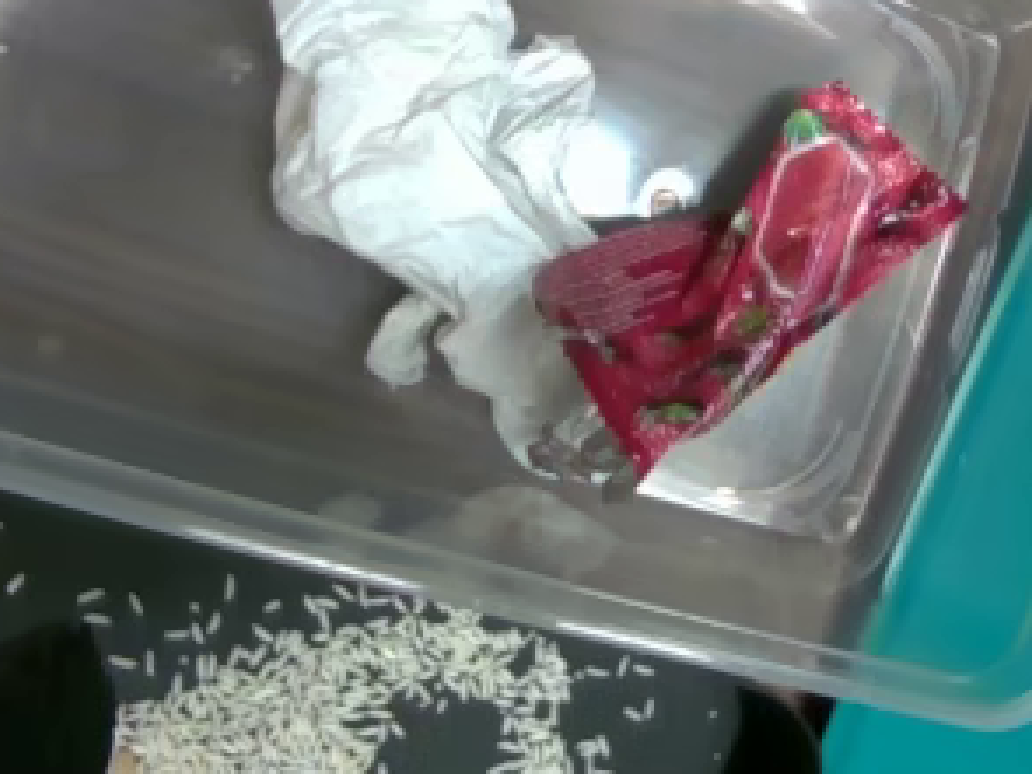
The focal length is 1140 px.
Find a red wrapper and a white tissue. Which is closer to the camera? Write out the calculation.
Red wrapper: at (690, 299), depth ~ 28.8 cm
White tissue: at (425, 117), depth ~ 26.2 cm
Depths: 26.2 < 28.8
Closer to the camera: white tissue
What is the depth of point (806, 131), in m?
0.307
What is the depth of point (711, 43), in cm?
32.1
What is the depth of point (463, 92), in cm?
26.7
